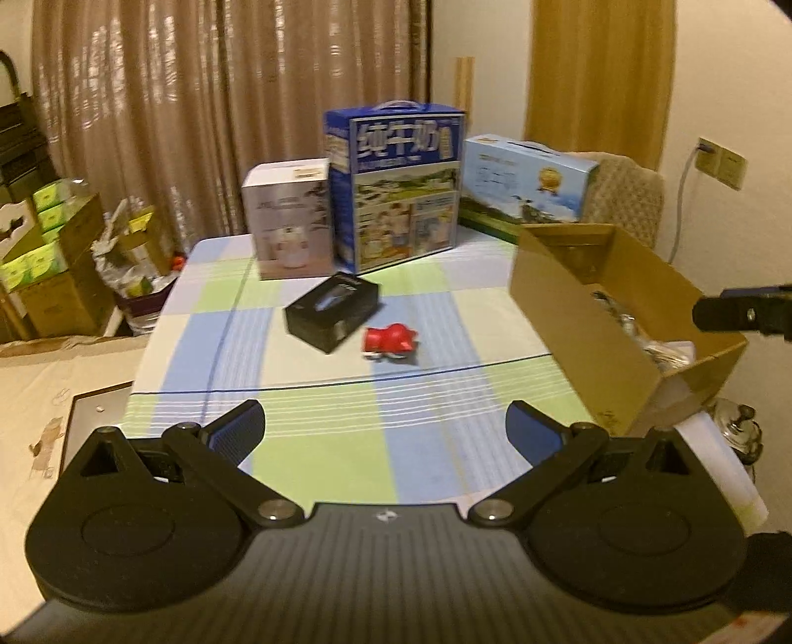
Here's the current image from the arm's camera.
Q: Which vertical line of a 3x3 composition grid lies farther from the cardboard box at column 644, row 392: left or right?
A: left
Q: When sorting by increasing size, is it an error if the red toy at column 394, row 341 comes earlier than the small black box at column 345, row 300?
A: no
